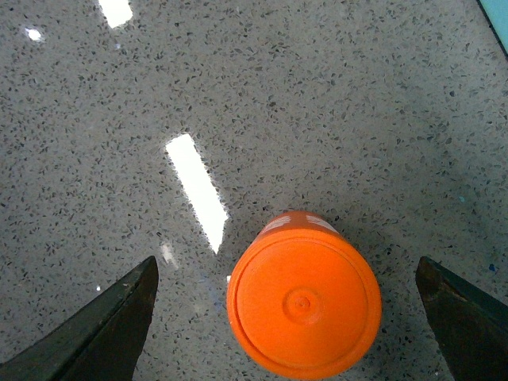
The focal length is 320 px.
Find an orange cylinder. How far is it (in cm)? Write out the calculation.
Pixel: (304, 295)
Edge pixels: (248, 248), (359, 359)
Size in pixels = sqrt((359 - 248)^2 + (359 - 248)^2) = 157 px
Physical size ≈ 4.4 cm
Distance = focal length * physical size / size in pixels = 320 * 4.4 / 157 = 9.0 cm
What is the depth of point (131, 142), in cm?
17.8
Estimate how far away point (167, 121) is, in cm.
17.6
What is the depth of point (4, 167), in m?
0.187
